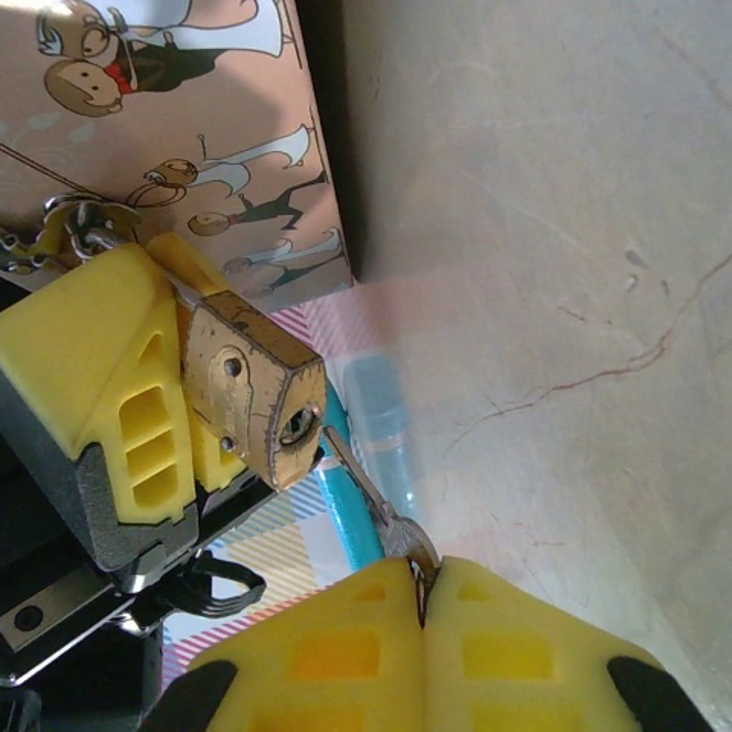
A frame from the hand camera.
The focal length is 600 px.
**Question:** Ignore everything else; how wide is the brass padlock?
**Answer:** 3.0 cm

**Question:** please estimate depth for the brass padlock
**Answer:** 10.3 cm

